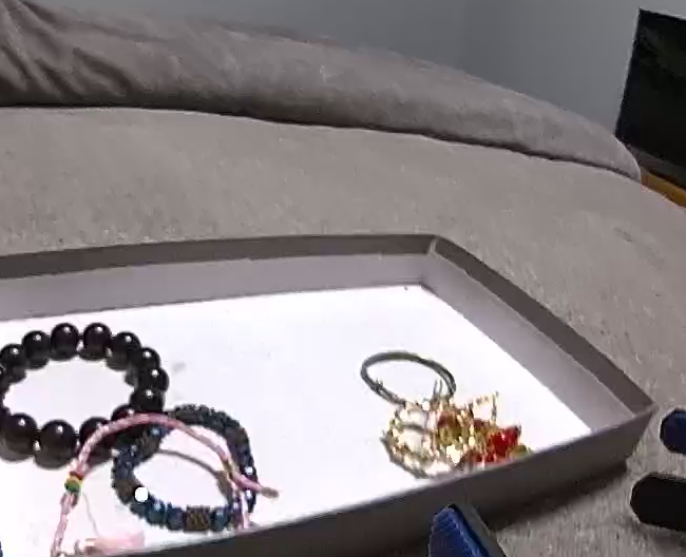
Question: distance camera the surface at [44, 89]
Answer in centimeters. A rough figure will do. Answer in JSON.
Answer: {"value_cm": 75}

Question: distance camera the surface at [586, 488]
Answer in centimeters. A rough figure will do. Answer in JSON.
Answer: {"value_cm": 27}

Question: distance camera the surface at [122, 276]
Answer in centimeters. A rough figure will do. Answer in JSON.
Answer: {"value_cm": 32}

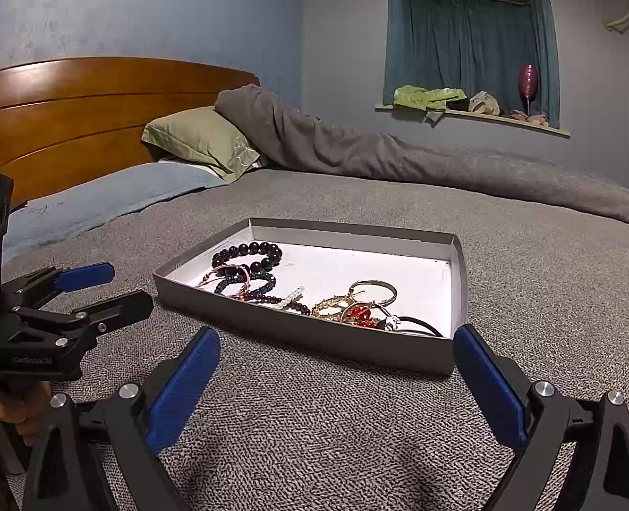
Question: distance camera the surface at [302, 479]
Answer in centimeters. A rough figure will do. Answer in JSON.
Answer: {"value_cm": 12}

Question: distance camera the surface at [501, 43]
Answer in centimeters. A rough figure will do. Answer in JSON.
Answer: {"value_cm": 179}

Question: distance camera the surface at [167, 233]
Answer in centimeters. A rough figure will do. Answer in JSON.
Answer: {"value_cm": 47}

